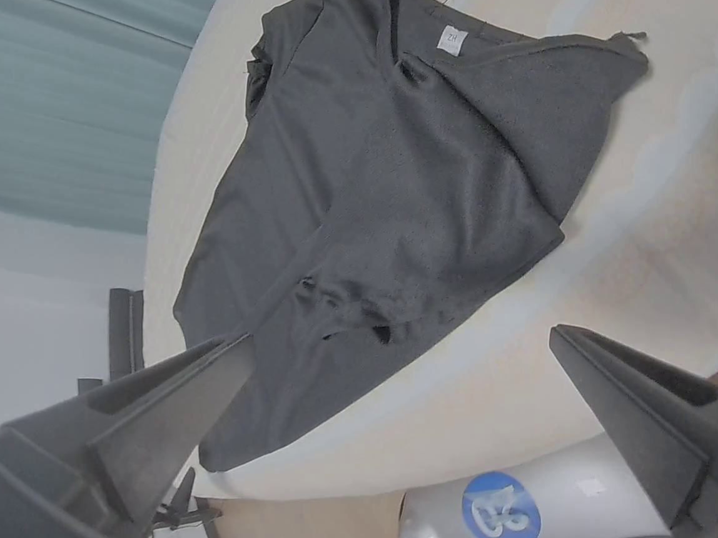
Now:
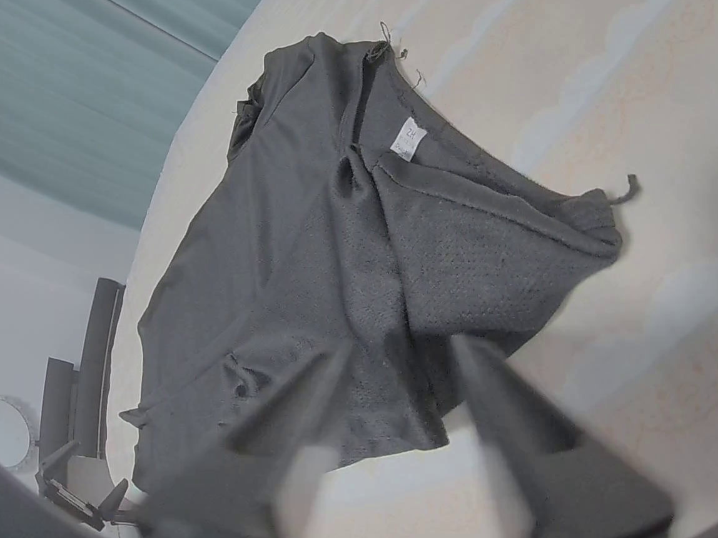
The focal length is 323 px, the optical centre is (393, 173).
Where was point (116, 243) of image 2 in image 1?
[120, 251]
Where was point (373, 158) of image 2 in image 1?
[429, 56]
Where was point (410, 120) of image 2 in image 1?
[448, 27]
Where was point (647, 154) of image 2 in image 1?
[651, 13]
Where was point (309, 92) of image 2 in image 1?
[328, 32]
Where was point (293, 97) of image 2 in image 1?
[311, 42]
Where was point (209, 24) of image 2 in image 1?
[178, 12]
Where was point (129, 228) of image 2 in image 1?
[131, 233]
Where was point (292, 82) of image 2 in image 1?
[304, 30]
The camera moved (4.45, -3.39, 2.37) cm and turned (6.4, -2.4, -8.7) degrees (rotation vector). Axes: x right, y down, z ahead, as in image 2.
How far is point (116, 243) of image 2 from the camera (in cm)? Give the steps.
In image 1: (120, 251)
Lens distortion: too large to triangulate
Depth ≈ 194.4 cm
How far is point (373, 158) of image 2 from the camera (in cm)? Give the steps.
In image 1: (429, 56)
Lens distortion: small
Without the rotation = (429, 56) rotated by (-6.4, 2.4, 8.7) degrees = (456, 102)
Parallax in x = 456 − 373 = 83 px
Pixels from centre = 456 − 393 = 63 px
Depth = (focal length × move right − pixels from centre × move ahead) / parallax = (323 × 4.45 − 63 × 2.37) / 83 = (1437.35 − 149.31) / 83 = 1288.04 / 83 = 15.5 cm
